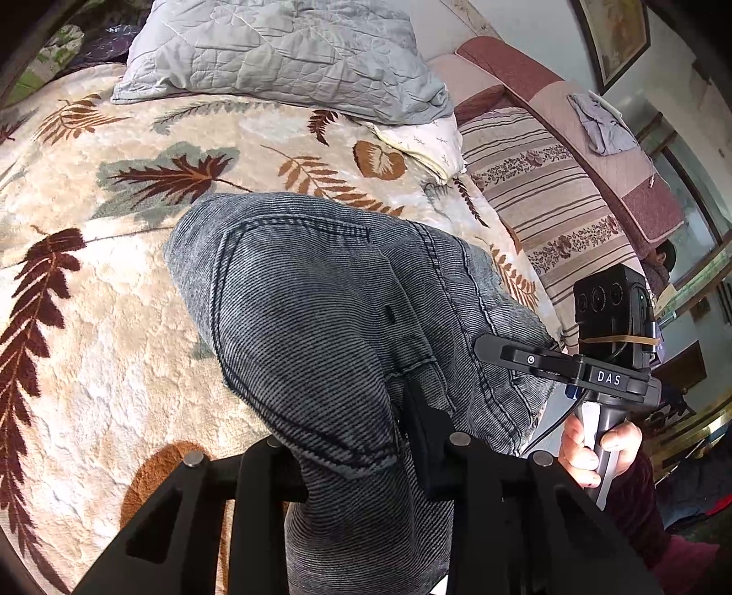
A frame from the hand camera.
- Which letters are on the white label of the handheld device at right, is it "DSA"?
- No, it reads "DAS".
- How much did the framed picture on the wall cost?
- Can't tell from the photo.
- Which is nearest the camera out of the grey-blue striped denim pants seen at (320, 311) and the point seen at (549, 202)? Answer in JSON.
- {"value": "grey-blue striped denim pants"}
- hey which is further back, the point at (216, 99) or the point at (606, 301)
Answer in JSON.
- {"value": "point at (216, 99)"}
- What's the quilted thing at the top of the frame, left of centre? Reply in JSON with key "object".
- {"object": "grey pillow"}
